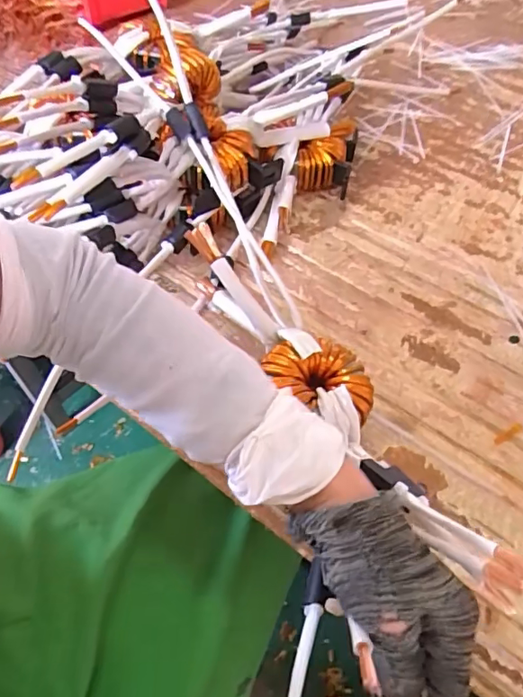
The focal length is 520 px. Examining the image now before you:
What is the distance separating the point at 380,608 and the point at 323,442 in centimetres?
8.7

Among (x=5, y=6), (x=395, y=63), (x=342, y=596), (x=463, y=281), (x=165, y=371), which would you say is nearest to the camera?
(x=342, y=596)

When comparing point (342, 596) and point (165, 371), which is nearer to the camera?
point (342, 596)

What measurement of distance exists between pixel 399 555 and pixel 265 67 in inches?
25.56

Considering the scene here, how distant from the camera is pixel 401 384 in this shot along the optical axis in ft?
1.442

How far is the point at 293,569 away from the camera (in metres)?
0.504

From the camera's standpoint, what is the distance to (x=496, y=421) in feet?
1.363

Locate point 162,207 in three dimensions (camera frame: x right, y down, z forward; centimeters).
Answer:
(-9.5, -13.4, 51.3)

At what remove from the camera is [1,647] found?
0.383 metres

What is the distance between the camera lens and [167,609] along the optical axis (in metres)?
0.421

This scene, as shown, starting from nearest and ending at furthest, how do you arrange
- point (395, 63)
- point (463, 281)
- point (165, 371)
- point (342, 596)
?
point (342, 596) → point (165, 371) → point (463, 281) → point (395, 63)

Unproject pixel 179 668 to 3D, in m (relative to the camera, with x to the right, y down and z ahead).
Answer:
(-0.065, 0.257, 0.401)

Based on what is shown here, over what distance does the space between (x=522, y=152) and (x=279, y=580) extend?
56.5 centimetres

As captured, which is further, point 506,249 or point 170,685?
point 506,249

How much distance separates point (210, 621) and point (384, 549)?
0.228 metres

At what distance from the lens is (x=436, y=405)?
427 mm

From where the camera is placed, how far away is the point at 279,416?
0.934 ft

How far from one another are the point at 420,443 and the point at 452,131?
44.5 centimetres

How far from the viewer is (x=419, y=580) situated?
25.1 cm

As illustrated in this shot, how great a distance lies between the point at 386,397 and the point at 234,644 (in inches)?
11.91

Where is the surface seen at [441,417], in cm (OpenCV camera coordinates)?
(14.8, 5.8, 42.1)

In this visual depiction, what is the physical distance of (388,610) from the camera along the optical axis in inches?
9.43

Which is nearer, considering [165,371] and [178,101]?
[165,371]
